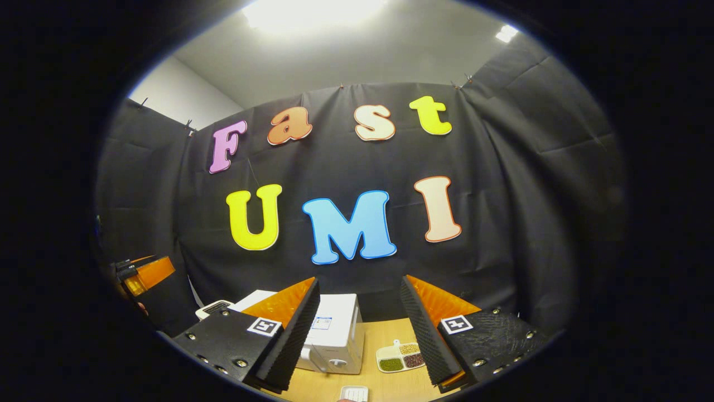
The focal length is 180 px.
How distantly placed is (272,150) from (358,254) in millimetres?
637

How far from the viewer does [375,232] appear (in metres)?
0.694

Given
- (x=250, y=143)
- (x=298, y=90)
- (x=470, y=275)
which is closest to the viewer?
(x=470, y=275)

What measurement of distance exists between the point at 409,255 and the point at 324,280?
368mm

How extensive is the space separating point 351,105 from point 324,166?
383 millimetres

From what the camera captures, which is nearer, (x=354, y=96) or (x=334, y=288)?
(x=334, y=288)

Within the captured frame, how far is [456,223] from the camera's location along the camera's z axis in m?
0.675

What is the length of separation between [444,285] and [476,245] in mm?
236

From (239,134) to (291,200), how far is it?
54.2 cm

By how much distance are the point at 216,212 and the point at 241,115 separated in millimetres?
625

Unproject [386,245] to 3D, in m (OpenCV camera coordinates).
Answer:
(0.112, 0.186, 0.686)

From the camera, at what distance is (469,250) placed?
2.115ft

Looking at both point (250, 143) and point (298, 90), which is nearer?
point (250, 143)

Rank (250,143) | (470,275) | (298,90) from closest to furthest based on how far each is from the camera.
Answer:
1. (470,275)
2. (250,143)
3. (298,90)

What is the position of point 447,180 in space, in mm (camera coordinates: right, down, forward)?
(385, -118, 700)

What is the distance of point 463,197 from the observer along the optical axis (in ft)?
2.239

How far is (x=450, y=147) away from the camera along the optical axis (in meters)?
0.713

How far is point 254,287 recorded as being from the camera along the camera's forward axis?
64.7 cm

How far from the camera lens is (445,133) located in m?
0.719

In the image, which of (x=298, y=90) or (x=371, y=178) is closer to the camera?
(x=371, y=178)

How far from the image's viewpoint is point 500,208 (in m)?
0.617

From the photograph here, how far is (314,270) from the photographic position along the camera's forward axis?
0.672 metres

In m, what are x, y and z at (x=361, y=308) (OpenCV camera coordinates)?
(0.013, 0.500, 0.642)
